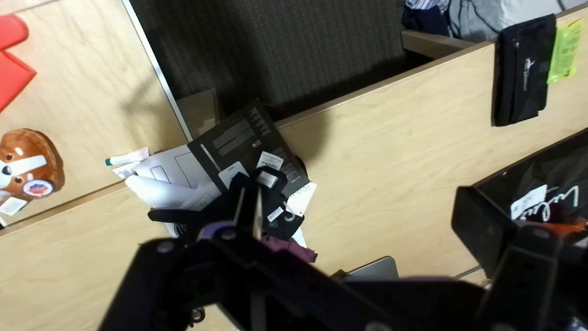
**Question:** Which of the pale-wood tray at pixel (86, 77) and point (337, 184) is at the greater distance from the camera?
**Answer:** Point (337, 184) is further.

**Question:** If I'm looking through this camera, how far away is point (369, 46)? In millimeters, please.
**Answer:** 1364 mm from the camera.

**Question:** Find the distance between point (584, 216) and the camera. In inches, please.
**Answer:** Its depth is about 31.7 in.

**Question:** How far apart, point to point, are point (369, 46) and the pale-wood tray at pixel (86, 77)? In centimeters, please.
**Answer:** 107.4 cm or so.

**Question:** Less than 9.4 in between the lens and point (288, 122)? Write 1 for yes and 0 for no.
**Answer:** 0

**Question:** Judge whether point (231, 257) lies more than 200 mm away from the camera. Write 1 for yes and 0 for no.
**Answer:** 0

